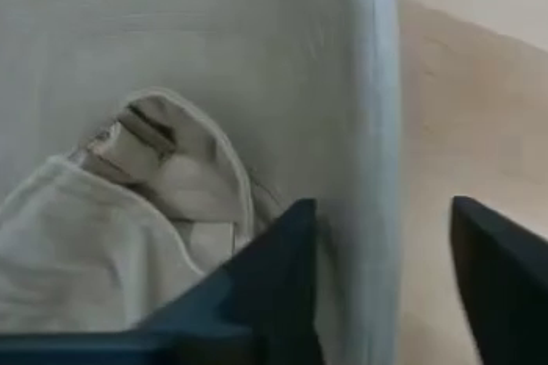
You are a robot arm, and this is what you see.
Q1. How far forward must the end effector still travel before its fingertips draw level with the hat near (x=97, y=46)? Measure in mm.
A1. Something like 65 millimeters.

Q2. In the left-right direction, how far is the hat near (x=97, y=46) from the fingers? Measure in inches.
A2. For the hat near (x=97, y=46): 3.5 inches left.

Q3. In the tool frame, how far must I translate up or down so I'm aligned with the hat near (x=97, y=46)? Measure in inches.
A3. The gripper should go 1.1 inches up.

